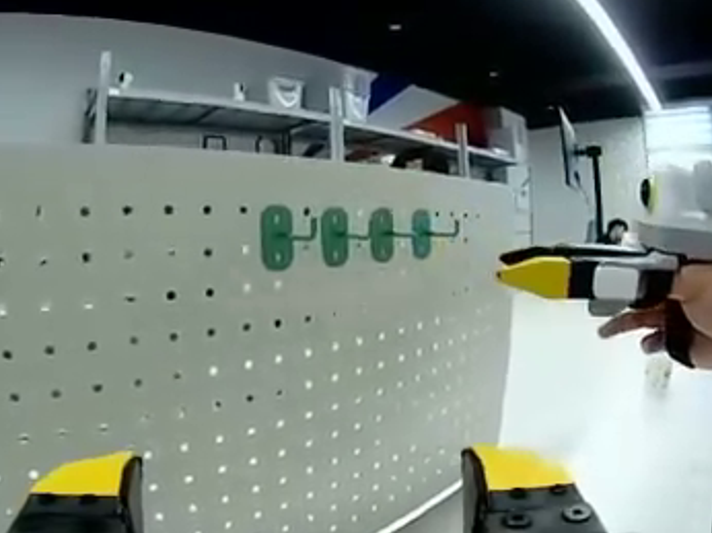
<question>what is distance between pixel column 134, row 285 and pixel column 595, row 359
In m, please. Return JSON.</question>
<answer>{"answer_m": 1.061}</answer>
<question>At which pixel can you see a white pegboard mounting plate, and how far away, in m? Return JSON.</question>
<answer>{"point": [85, 367], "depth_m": 0.209}</answer>
